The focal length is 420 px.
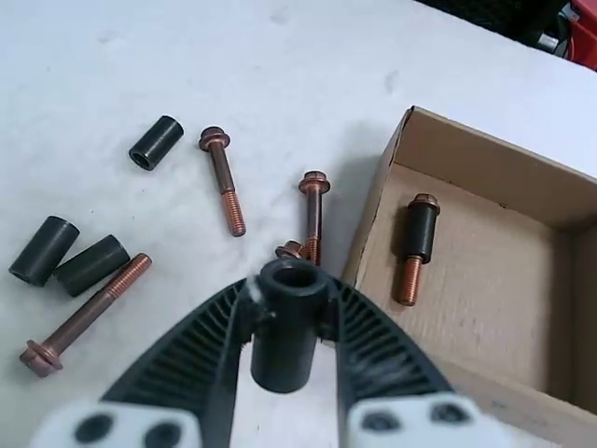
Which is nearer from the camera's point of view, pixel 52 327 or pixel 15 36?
pixel 52 327

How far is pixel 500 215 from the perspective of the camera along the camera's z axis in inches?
12.00

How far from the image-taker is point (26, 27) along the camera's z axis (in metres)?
0.30

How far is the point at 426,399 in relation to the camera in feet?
0.27

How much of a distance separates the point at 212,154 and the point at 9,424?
0.18 m

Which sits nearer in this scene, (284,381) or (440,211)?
(284,381)

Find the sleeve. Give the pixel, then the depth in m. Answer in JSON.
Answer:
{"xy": [282, 350], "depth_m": 0.125}

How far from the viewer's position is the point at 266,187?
0.917 feet

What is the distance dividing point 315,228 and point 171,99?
5.49 inches

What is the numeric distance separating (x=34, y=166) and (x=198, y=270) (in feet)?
0.39

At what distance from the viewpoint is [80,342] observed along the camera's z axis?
216 millimetres

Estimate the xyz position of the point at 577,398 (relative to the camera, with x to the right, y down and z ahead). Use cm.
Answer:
(15.9, 10.2, 24.6)

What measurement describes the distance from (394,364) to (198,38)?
0.31m

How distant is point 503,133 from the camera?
1.142ft

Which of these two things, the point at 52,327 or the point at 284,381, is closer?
the point at 284,381

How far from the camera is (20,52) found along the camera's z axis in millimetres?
290

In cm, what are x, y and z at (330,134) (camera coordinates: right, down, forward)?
(1.8, -6.6, 31.1)

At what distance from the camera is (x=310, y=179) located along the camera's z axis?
275 millimetres
